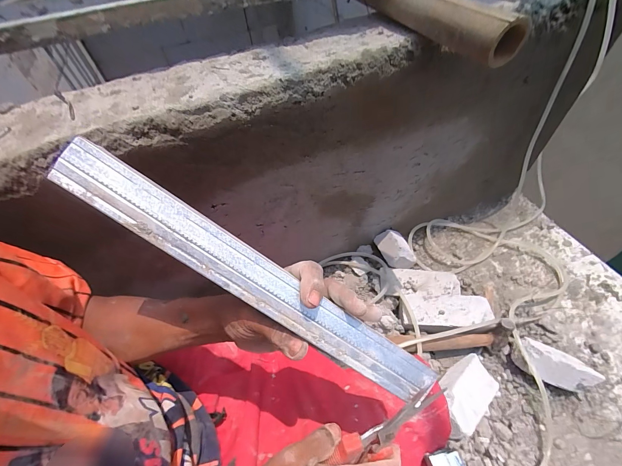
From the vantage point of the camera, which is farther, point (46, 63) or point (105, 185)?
point (46, 63)

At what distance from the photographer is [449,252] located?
2.785 ft

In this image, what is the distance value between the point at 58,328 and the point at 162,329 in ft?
0.293

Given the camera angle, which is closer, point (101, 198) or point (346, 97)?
point (101, 198)

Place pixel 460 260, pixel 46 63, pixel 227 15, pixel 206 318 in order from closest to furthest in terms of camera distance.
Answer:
pixel 206 318 → pixel 227 15 → pixel 460 260 → pixel 46 63

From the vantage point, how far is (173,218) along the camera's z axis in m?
0.212

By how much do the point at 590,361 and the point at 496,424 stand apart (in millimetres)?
300

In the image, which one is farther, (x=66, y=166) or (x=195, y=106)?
(x=195, y=106)

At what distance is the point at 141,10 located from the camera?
40.9cm

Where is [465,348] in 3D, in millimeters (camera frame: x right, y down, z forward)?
(348, 259, 644)

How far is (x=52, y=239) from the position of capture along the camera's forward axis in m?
0.452

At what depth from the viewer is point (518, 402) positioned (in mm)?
599

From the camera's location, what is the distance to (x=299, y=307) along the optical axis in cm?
22.9

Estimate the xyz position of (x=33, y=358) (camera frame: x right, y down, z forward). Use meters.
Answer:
(-0.209, 0.095, 0.216)

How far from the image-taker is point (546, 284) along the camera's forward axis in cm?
77.5

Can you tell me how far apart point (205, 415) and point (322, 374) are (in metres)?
0.171

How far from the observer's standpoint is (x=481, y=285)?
30.77 inches

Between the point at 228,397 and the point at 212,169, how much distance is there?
0.356 meters

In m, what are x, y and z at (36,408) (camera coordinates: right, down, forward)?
(-0.192, 0.123, 0.200)

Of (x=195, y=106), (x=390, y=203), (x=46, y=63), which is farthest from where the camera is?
(x=46, y=63)

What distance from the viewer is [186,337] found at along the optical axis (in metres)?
0.308

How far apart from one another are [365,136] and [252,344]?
1.406 feet

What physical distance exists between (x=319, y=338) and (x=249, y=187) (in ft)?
1.152
